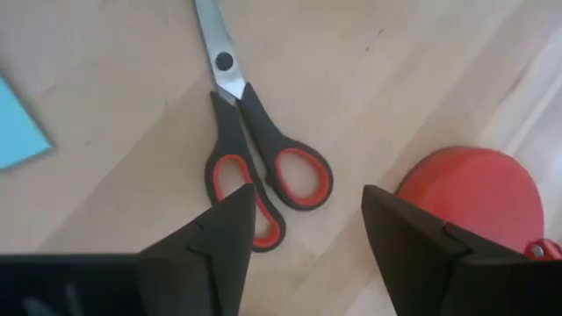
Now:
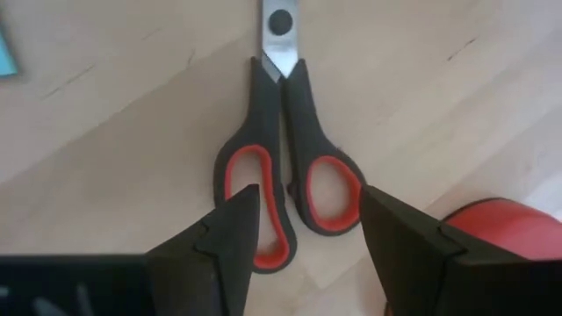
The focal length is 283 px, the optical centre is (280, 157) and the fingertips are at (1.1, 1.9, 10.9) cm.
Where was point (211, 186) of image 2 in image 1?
[205, 191]
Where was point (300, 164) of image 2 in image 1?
[269, 160]
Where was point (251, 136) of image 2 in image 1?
[225, 148]
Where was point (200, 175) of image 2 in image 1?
[195, 186]
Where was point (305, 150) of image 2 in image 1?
[270, 149]
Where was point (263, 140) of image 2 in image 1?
[235, 149]
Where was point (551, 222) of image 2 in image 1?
[502, 157]
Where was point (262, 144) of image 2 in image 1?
[235, 152]
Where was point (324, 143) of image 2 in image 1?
[284, 140]
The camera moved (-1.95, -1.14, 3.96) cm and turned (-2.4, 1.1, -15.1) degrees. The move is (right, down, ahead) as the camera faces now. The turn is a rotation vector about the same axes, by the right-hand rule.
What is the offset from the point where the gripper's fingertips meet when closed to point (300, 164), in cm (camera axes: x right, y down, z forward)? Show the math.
In image 1: (269, 160)
Lens distortion: small
With the camera's turn undone = (269, 160) rotated by (2.4, -1.1, 15.1) degrees = (265, 145)
Parallax in x = 265 − 300 = -35 px
Pixels from centre = 265 − 280 = -15 px
Depth = (focal length × move right − pixels from centre × move ahead) / parallax = (283 × (-1.95) − (-15) × 3.96) / (-35) = (-551.85 − (-59.4)) / (-35) = -492.45 / (-35) = 14.1 cm
Right of the camera = (x − centre x) × depth / focal length = (300 − 280) × 14.1 / 283 = 1.0 cm
Down from the camera = (y − centre y) × depth / focal length = (164 − 157) × 14.1 / 283 = 0.3 cm
From the fingertips = (right, down, depth) − fingertips = (1.0, 0.3, 14.1) − (1.1, 1.9, 10.9) = (-0.1, -1.6, 3.2) cm
If I closed now, would that point be between the fingertips? no
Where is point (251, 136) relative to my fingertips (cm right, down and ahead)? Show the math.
In image 1: (225, 148)
Lens distortion: small
With the camera's turn undone = (225, 148) rotated by (2.4, -1.1, 15.1) degrees = (225, 121)
Parallax in x = 225 − 251 = -26 px
Pixels from centre = 225 − 280 = -55 px
Depth = (focal length × move right − pixels from centre × move ahead) / parallax = (283 × (-1.95) − (-55) × 3.96) / (-26) = (-551.85 − (-217.8)) / (-26) = -334.05 / (-26) = 12.8 cm
Right of the camera = (x − centre x) × depth / focal length = (251 − 280) × 12.8 / 283 = -1.3 cm
Down from the camera = (y − centre y) × depth / focal length = (136 − 157) × 12.8 / 283 = -0.9 cm
From the fingertips = (right, down, depth) − fingertips = (-1.3, -0.9, 12.8) − (1.1, 1.9, 10.9) = (-2.4, -2.8, 1.9) cm
If I closed now, would that point be between the fingertips? no
